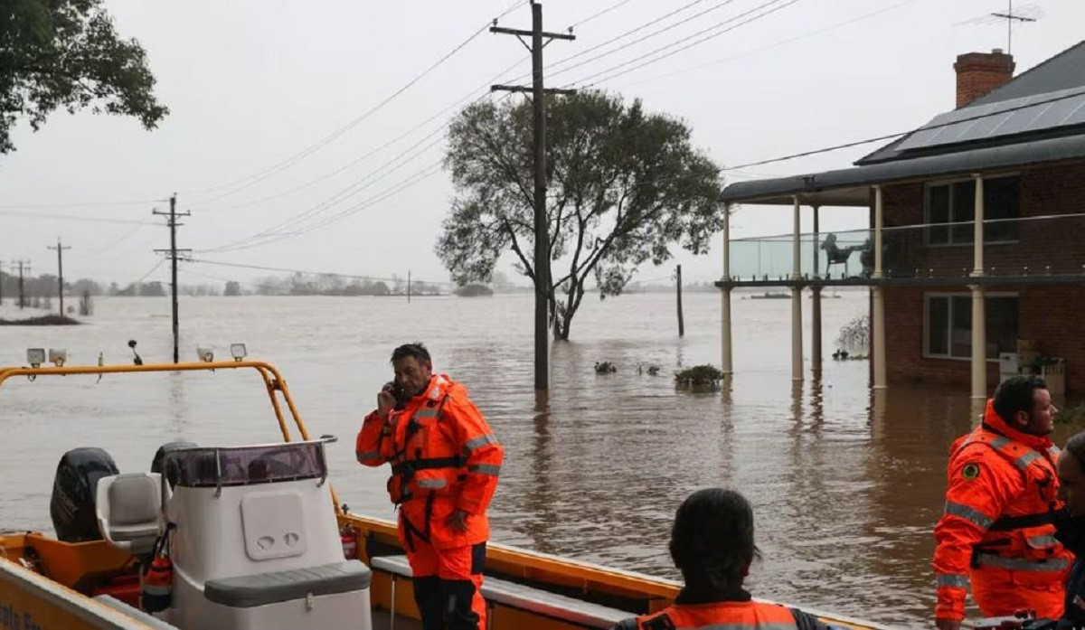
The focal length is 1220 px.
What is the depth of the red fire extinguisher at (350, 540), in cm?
692.2
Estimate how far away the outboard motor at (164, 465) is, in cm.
634.8
